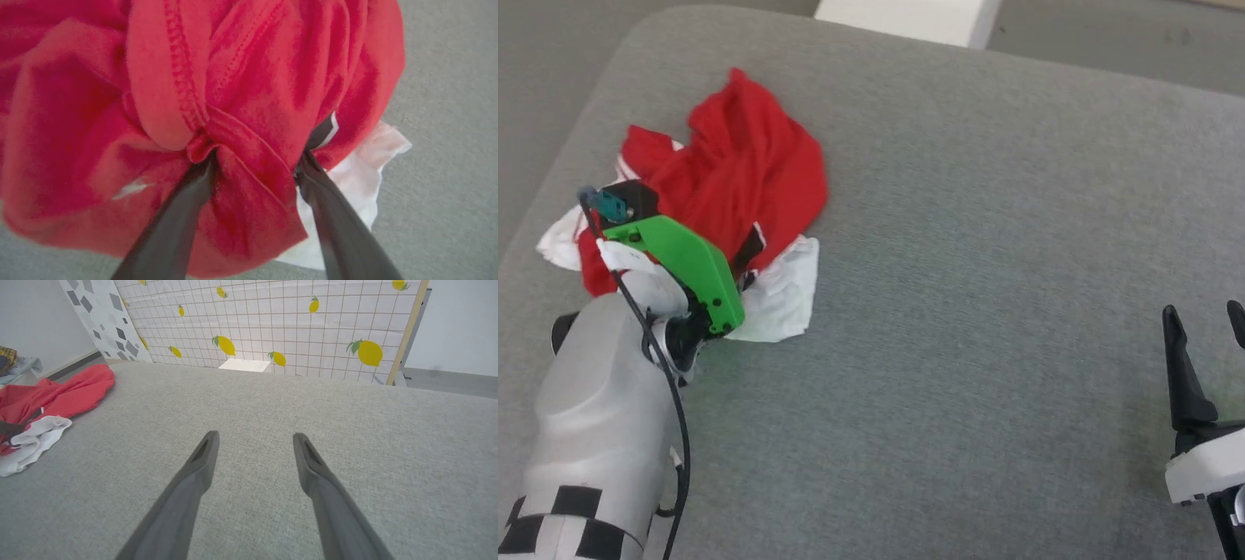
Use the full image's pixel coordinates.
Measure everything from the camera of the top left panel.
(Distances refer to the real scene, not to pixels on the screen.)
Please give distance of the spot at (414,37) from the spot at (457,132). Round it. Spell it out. seven centimetres
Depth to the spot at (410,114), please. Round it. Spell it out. twelve centimetres
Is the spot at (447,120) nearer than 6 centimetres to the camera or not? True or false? false
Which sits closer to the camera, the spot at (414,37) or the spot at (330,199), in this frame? the spot at (330,199)
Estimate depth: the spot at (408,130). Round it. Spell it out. twelve centimetres
